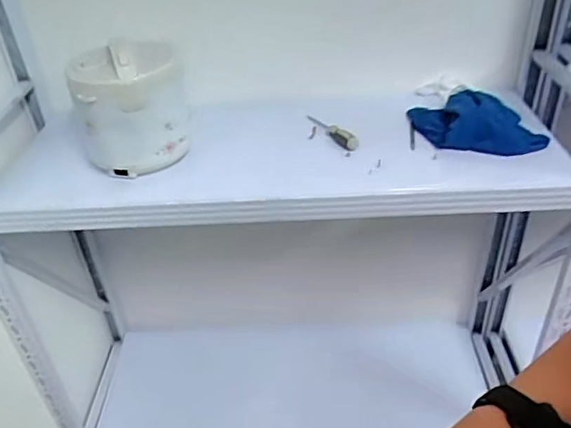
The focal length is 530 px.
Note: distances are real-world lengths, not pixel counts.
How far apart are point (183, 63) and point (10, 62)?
0.413 metres

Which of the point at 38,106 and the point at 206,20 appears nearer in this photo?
the point at 206,20

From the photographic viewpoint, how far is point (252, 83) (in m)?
1.334

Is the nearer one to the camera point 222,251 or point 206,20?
point 206,20

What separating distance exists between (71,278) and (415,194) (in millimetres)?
1043

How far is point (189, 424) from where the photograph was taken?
1750 mm

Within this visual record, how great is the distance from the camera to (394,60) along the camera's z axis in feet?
4.102

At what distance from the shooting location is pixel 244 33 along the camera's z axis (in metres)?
1.051

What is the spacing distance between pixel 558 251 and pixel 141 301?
1.338 meters

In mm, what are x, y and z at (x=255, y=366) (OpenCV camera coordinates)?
(-104, 524, 1830)

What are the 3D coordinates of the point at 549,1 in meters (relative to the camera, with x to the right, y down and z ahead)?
(0.537, -0.435, 1.102)

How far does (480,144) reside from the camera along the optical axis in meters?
1.025

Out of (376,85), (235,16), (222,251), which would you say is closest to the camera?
(235,16)

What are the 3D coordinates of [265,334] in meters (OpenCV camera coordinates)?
(-0.068, 0.418, 1.840)

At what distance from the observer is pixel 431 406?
176.5cm

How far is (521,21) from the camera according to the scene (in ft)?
4.365

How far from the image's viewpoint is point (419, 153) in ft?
3.390

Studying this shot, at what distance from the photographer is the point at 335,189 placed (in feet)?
4.893

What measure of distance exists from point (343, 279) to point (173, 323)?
673 mm

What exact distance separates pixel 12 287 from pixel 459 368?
1.350m

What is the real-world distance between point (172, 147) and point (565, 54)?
838mm

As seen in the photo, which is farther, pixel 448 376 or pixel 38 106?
pixel 448 376

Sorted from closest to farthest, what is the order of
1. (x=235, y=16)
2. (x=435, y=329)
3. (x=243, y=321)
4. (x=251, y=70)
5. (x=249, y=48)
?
1. (x=235, y=16)
2. (x=249, y=48)
3. (x=251, y=70)
4. (x=435, y=329)
5. (x=243, y=321)
